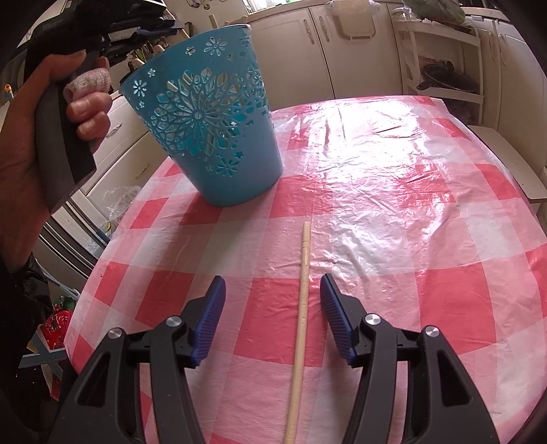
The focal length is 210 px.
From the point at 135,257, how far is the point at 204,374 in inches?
6.67

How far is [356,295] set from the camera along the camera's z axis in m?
0.115

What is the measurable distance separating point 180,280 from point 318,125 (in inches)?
10.37

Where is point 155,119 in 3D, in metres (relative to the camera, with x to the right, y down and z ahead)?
(-0.094, -0.087, 0.131)

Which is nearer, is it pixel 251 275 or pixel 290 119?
pixel 251 275

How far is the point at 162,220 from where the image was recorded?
238 millimetres

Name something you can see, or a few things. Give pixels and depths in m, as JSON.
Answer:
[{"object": "pink checked tablecloth", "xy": [392, 204], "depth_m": 0.147}, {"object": "blue cut-out basket", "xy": [212, 129], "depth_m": 0.145}, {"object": "single chopstick", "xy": [303, 307], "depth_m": 0.121}]

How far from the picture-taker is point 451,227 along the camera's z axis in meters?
0.113

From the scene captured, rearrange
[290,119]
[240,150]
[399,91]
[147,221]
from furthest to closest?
1. [399,91]
2. [290,119]
3. [147,221]
4. [240,150]

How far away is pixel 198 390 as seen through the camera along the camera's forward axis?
0.321ft

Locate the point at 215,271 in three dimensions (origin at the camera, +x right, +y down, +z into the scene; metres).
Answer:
(-0.047, 0.035, 0.162)

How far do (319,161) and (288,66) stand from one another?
0.950 meters

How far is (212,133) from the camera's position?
0.485 ft

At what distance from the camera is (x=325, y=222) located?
160 millimetres

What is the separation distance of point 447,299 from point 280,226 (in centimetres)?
13.6

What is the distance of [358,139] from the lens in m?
0.221

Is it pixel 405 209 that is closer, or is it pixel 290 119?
pixel 405 209

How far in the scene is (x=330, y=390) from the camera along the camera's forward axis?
82 mm
